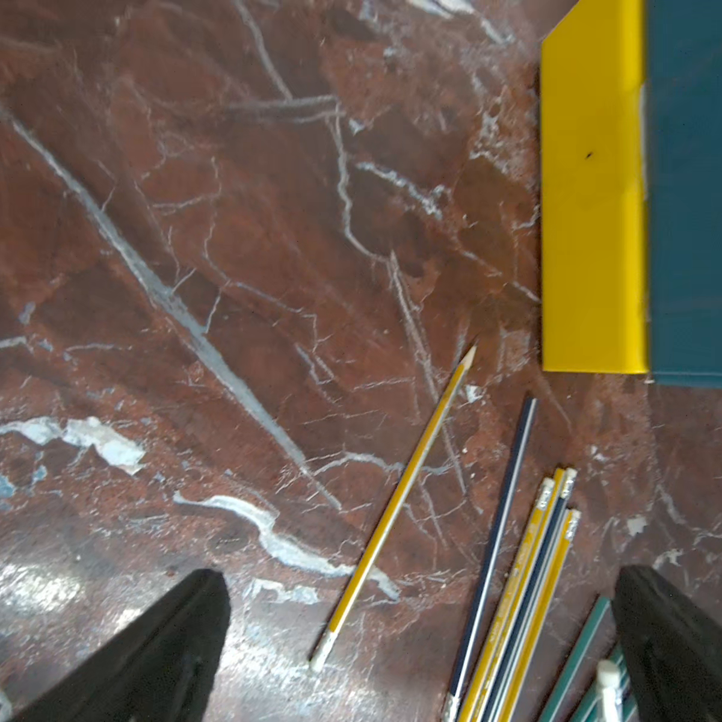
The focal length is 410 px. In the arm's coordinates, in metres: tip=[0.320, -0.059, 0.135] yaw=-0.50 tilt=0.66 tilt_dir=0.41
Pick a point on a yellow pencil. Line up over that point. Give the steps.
Yellow pencil: pixel (323, 648)
Spot straight below the gripper: (315, 474)
Offset right in the picture ≈ 0.004 m
Offset up in the picture ≈ -0.083 m
Picture right, in the arm's axes = (cos(yaw), sin(yaw)) = (cos(-0.50), sin(-0.50)) = (0.878, -0.479)
Picture up, in the arm's axes = (-sin(yaw), cos(yaw)) = (0.479, 0.878)
Move = offset right × picture right + offset up × picture up = 0.004 × (0.878, -0.479) + (-0.083) × (0.479, 0.878) = (-0.036, -0.075) m
Target = tip + move = (0.320, -0.059) + (-0.036, -0.075) = (0.284, -0.134) m
Length of the move = √((-0.036)² + (-0.075)²) = 0.083 m
Lined up before the move (within 0.02 m)? 0.083 ≥ 0.02, so no
